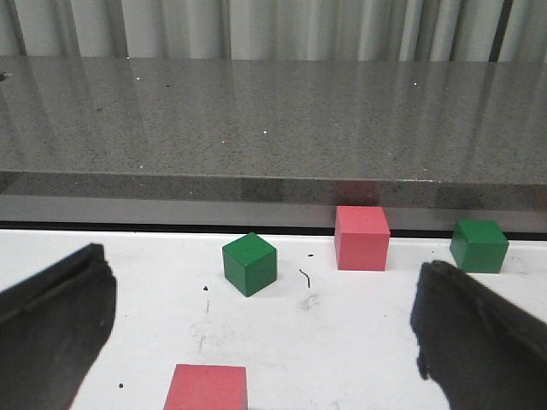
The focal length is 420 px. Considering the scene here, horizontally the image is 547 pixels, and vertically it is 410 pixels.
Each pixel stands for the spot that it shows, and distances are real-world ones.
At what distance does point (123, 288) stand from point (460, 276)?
48.9 cm

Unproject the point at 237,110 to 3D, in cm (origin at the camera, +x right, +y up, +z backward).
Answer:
(-6.8, 13.9, -77.1)

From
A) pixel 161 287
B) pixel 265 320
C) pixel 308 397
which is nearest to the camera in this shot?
pixel 308 397

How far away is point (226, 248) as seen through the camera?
0.499 metres

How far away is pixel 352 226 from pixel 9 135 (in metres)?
0.560

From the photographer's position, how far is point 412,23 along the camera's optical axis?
3.412ft

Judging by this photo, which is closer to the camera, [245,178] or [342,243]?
[342,243]

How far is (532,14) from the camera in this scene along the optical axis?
3.377ft

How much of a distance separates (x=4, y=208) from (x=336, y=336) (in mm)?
499

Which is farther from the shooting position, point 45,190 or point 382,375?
point 45,190

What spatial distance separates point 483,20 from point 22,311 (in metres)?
1.185

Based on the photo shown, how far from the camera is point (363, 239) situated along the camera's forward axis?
0.508 m

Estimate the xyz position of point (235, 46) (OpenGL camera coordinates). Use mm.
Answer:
(-103, 371, -1117)

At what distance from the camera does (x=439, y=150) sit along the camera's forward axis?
62.2 centimetres

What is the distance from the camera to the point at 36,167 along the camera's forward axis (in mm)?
581

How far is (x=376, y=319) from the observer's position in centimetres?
46.8

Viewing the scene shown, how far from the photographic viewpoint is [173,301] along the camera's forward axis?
0.492 meters

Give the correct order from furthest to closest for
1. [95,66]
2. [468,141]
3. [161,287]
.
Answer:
[95,66], [468,141], [161,287]

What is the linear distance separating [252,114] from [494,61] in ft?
2.370

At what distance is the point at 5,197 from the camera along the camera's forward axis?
1.961 ft

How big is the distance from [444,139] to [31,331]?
26.21 inches

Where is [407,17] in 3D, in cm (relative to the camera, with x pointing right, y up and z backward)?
(32.8, 41.5, -104.0)

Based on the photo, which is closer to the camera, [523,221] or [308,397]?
[308,397]
